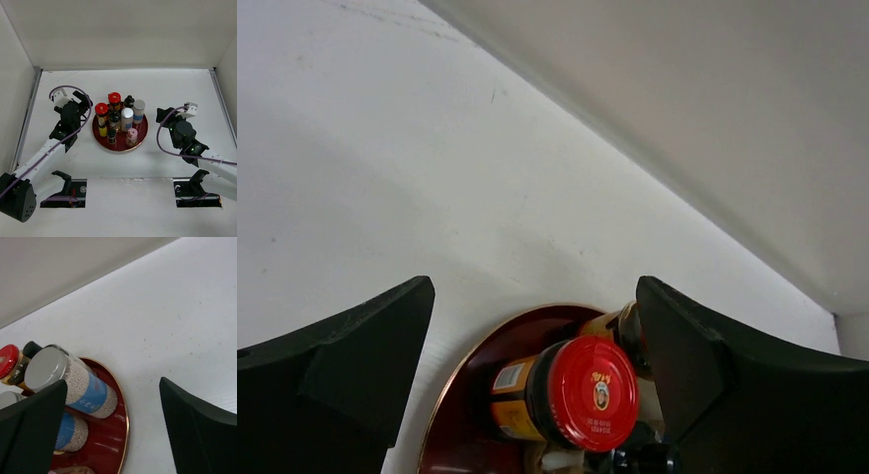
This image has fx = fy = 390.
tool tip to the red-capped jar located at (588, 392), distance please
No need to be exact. 11 cm
